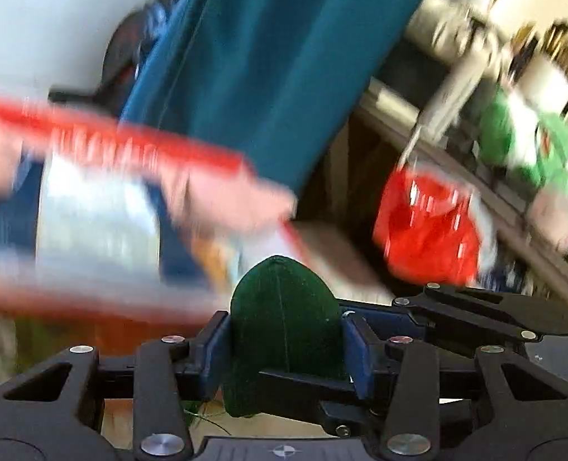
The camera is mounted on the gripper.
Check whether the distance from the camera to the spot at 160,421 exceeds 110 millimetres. no
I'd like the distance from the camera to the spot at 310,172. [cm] approximately 62.5 centimetres
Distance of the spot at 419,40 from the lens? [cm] approximately 62.8 centimetres
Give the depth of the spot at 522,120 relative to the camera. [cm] approximately 56.3 centimetres
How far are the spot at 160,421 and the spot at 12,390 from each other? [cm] approximately 3.5 centimetres
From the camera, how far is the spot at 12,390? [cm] approximately 6.9 centimetres
